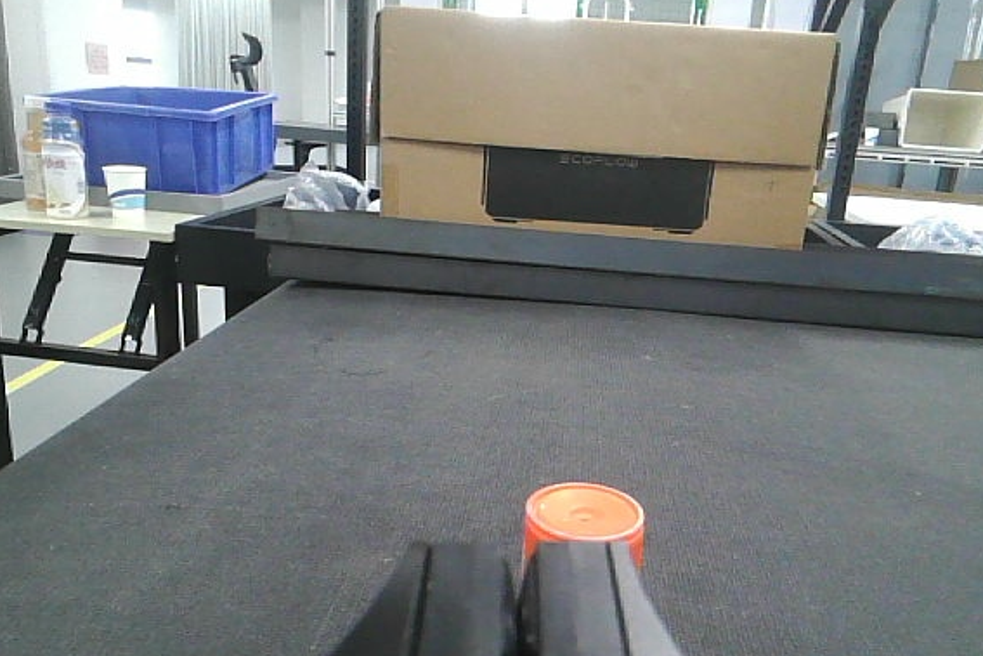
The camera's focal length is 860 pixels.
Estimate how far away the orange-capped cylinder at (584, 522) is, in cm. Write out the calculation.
Actual size ≈ 4.4 cm
Opposite edges: (524, 519), (643, 525)
Size in the image = √((643 - 524)² + (525 - 519)²) = 119 px
Depth = focal length · actual size / size in the image = 860 · 4.4 / 119 = 31.8 cm
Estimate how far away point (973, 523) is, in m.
0.514
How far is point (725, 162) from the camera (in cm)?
90.4
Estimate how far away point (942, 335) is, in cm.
91.6
